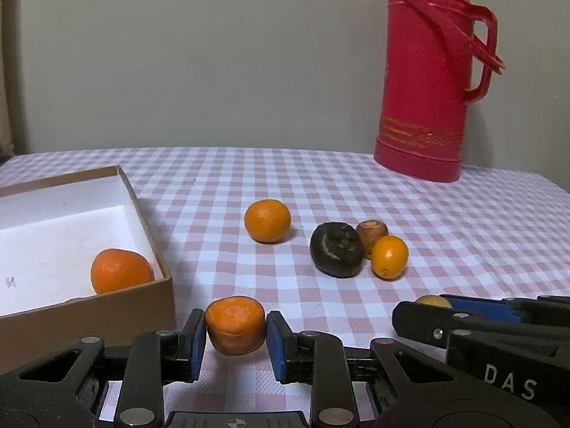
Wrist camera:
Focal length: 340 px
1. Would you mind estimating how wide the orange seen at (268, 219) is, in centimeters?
3.9 centimeters
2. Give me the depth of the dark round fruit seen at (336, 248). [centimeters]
23.9 centimeters
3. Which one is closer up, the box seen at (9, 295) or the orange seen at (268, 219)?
the box
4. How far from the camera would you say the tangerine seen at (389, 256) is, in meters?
0.229 meters
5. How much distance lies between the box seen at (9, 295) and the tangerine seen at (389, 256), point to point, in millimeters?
284 millimeters
